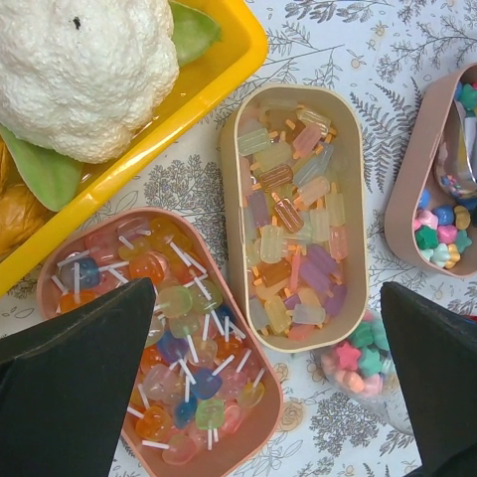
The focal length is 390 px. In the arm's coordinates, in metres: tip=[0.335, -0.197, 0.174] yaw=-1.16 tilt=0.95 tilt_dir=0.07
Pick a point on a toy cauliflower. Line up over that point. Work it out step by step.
Toy cauliflower: at (73, 74)
Spot straight below the gripper: (186, 267)
Error right in the image ≈ -0.069 m
Error up in the image ≈ 0.097 m
Image right, in the arm's axes = (cos(yaw), sin(yaw)) = (cos(-1.16), sin(-1.16)) = (0.399, -0.917)
Image up, in the arm's axes = (-sin(yaw), cos(yaw)) = (0.917, 0.399)
Move = error right × image right + error up × image up = -0.069 × (0.399, -0.917) + 0.097 × (0.917, 0.399) = (0.061, 0.102) m
Target = tip + move = (0.335, -0.197) + (0.061, 0.102) = (0.396, -0.095) m
Length of the move = √(0.061² + 0.102²) = 0.119 m
Lined up before the move (within 0.02 m)? 0.119 ≥ 0.02, so no
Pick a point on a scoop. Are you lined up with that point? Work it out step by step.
Scoop: at (461, 166)
Spot straight below the gripper: (186, 267)
Error right in the image ≈ 0.233 m
Error up in the image ≈ 0.084 m
Image right, in the arm's axes = (cos(yaw), sin(yaw)) = (cos(-1.16), sin(-1.16)) = (0.399, -0.917)
Image up, in the arm's axes = (-sin(yaw), cos(yaw)) = (0.917, 0.399)
Move = error right × image right + error up × image up = 0.233 × (0.399, -0.917) + 0.084 × (0.917, 0.399) = (0.170, -0.180) m
Target = tip + move = (0.335, -0.197) + (0.170, -0.180) = (0.505, -0.377) m
Length of the move = √(0.170² + (-0.180)²) = 0.248 m
Lined up (within 0.02 m)? 0.248 ≥ 0.02, so no
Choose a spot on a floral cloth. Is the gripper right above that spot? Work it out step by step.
Floral cloth: at (373, 50)
Spot straight below the gripper: (186, 267)
Error right in the image ≈ 0.167 m
Error up in the image ≈ 0.189 m
Image right, in the arm's axes = (cos(yaw), sin(yaw)) = (cos(-1.16), sin(-1.16)) = (0.399, -0.917)
Image up, in the arm's axes = (-sin(yaw), cos(yaw)) = (0.917, 0.399)
Move = error right × image right + error up × image up = 0.167 × (0.399, -0.917) + 0.189 × (0.917, 0.399) = (0.240, -0.078) m
Target = tip + move = (0.335, -0.197) + (0.240, -0.078) = (0.575, -0.275) m
Length of the move = √(0.240² + (-0.078)²) = 0.252 m
Lined up (within 0.02 m)? 0.252 ≥ 0.02, so no
